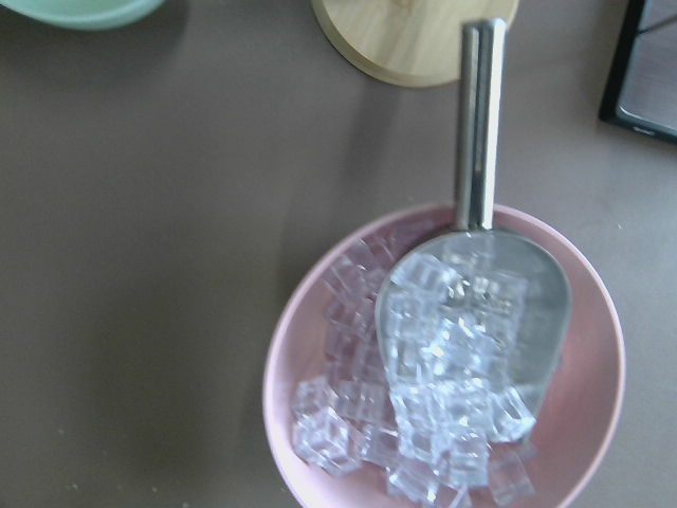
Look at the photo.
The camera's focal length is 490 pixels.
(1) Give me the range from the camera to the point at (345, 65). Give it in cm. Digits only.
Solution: 33.4
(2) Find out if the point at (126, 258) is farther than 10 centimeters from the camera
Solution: Yes
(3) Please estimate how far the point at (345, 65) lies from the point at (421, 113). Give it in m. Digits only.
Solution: 0.063
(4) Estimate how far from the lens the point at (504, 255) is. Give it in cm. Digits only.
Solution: 26.1
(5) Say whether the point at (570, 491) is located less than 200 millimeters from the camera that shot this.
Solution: No
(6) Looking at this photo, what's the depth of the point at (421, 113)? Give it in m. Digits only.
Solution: 0.345
